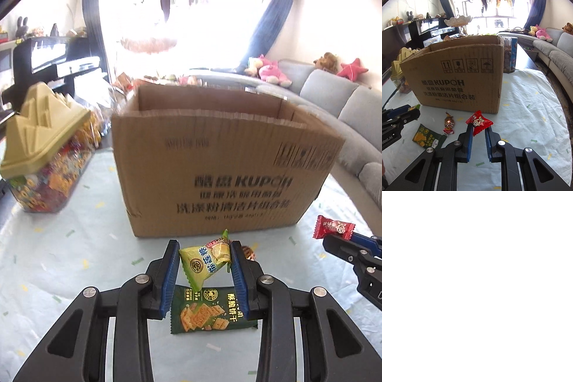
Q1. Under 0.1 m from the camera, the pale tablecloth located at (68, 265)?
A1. no

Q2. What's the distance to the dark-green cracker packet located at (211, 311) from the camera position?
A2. Roughly 0.143 m.

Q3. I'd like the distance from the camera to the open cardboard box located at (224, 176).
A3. I'd say 0.155 m.

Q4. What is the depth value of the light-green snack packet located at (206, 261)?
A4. Close to 0.103 m.

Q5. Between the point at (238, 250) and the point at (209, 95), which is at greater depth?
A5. It would be the point at (209, 95).

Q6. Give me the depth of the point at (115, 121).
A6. 0.113 m.

